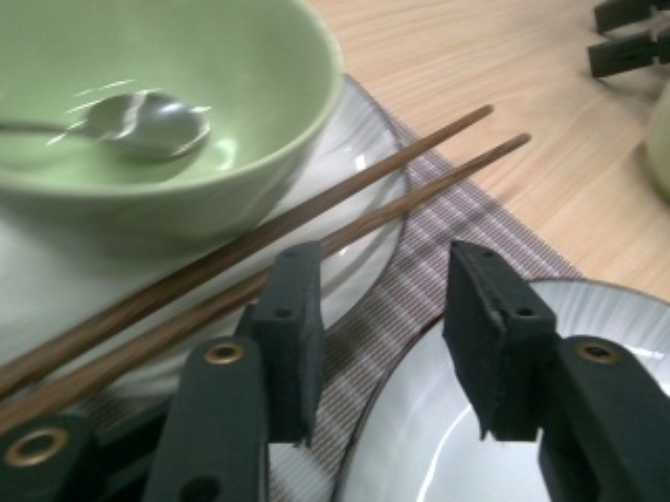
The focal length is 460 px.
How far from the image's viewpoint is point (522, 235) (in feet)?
0.725

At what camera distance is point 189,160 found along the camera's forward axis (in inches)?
7.23

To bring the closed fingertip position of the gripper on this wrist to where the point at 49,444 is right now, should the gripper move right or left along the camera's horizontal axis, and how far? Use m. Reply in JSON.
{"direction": "left", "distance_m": 0.047}

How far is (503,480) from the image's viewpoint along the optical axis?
0.467ft

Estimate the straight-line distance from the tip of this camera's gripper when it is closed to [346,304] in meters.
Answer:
0.035

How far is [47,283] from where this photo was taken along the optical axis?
157 mm

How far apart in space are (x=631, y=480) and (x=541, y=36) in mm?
391

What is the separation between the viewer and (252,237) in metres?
0.138

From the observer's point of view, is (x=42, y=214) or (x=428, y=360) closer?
(x=42, y=214)

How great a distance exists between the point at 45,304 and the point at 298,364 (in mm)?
122

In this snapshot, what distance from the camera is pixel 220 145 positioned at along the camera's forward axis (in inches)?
7.55

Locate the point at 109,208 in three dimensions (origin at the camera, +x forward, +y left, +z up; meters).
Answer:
(0.101, 0.050, 0.009)

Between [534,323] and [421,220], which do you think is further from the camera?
[421,220]

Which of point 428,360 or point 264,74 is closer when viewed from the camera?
point 428,360

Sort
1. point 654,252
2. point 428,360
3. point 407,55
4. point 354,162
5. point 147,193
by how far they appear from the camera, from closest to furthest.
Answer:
point 147,193, point 428,360, point 354,162, point 654,252, point 407,55

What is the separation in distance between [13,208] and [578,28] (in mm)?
439

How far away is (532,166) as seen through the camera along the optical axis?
10.09 inches

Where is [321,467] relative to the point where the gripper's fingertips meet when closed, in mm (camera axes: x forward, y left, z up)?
(30, 16, -61)

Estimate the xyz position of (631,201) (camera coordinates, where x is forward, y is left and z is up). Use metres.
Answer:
(0.257, -0.171, 0.028)

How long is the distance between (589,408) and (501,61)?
31.7 cm

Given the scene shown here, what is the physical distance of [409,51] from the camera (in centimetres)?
30.2

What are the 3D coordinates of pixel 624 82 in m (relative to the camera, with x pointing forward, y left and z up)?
(0.342, -0.223, 0.129)

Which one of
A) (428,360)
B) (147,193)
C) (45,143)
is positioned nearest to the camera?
(147,193)

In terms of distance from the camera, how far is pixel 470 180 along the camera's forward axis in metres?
0.237

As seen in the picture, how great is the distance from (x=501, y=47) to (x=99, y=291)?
317mm

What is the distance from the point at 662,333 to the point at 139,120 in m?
0.206

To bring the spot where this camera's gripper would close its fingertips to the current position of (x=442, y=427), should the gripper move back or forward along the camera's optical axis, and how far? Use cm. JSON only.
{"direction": "forward", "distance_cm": 2.7}
